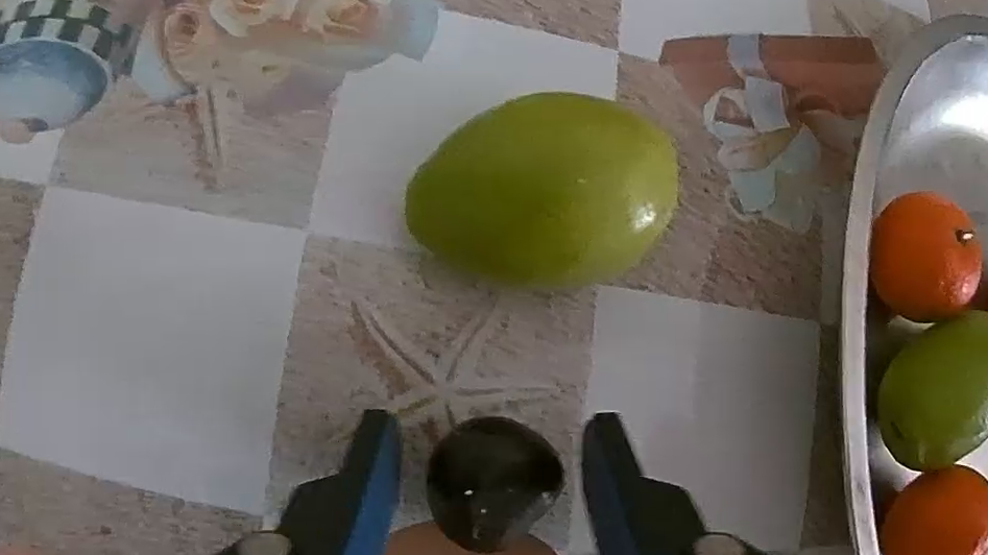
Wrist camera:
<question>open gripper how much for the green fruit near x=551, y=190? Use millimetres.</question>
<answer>About 36 mm.</answer>
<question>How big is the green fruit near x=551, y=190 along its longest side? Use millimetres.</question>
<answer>About 51 mm.</answer>
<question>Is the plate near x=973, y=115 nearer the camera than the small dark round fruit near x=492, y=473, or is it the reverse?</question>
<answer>The small dark round fruit.</answer>
